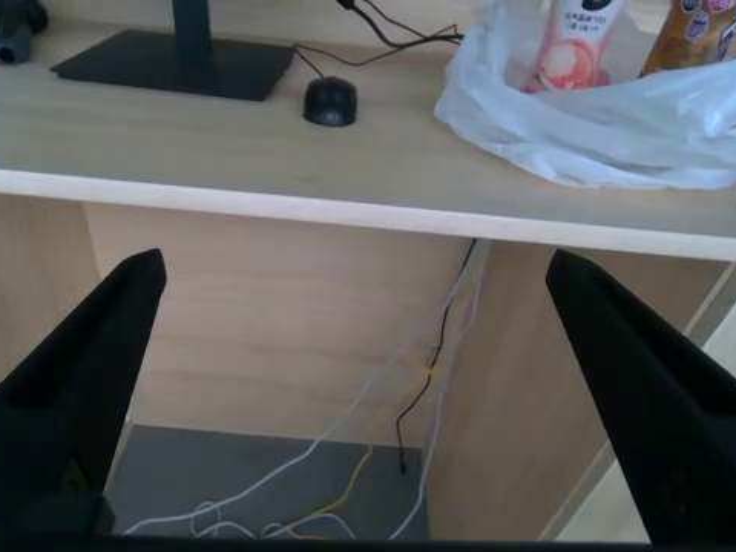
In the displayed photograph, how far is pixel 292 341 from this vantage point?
106.9cm

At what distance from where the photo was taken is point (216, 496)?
3.684 feet

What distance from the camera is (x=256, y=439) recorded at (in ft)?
4.009

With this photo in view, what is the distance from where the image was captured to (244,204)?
338 mm

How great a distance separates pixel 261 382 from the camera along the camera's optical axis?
1146 mm

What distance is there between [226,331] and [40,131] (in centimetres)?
71.1

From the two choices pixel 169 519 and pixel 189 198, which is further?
pixel 169 519

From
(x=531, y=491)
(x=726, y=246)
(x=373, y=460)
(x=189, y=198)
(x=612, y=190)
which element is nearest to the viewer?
(x=189, y=198)

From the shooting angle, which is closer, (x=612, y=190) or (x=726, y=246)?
(x=726, y=246)

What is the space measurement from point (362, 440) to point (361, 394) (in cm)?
16.9

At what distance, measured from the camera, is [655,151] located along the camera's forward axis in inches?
14.89

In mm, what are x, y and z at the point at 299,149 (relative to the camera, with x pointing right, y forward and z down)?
(-56, 412, -104)

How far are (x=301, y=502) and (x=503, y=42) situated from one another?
1021 millimetres

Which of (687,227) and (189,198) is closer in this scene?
(189,198)

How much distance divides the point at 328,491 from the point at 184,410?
1.331 ft

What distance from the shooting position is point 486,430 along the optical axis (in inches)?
33.60

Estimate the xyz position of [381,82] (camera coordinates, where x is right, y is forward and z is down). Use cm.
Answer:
(1.5, 59.8, -22.8)

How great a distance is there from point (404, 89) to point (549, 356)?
38.4cm

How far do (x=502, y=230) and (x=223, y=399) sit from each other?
0.992 m

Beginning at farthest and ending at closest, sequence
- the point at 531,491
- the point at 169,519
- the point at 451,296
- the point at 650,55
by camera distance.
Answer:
the point at 169,519
the point at 451,296
the point at 531,491
the point at 650,55

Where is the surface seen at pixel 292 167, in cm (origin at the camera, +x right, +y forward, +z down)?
(-5.8, 37.9, -8.1)

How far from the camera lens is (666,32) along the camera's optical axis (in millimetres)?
487

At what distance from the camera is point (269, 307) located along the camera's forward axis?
1012 mm
